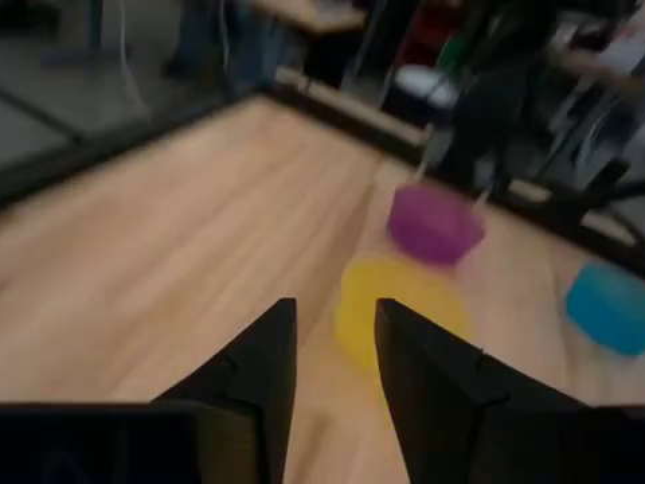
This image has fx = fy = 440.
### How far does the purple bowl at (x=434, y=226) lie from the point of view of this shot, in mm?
approximately 519 millimetres

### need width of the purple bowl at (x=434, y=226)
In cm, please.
approximately 11 centimetres

